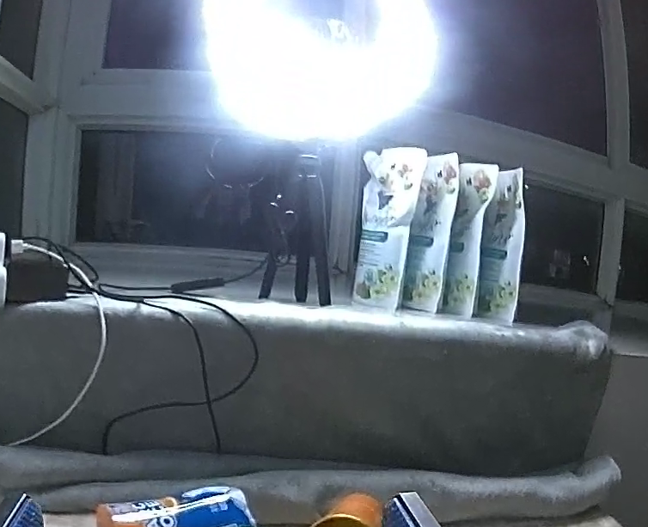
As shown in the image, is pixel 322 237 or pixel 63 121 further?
pixel 63 121

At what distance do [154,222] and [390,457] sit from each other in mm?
925

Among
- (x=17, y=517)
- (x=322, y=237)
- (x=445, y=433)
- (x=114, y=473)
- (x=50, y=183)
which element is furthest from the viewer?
(x=50, y=183)

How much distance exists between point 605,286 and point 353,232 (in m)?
0.851

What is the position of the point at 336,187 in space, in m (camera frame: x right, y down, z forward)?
(0.035, -0.192, 1.343)

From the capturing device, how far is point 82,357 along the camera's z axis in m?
0.469

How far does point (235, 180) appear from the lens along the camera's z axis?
51.08 inches

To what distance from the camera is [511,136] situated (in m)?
1.419

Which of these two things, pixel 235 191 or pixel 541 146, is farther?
pixel 541 146

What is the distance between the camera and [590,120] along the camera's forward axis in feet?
4.941

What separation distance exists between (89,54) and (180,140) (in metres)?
0.316

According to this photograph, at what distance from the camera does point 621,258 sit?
154.5cm

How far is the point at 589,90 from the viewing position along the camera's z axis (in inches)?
58.99

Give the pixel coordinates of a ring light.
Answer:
(322, 37)

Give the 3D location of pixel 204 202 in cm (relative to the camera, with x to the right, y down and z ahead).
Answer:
(-29.1, -15.5, 128.8)

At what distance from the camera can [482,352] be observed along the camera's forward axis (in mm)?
565

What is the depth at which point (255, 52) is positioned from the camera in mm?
579

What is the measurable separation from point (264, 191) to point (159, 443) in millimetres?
903
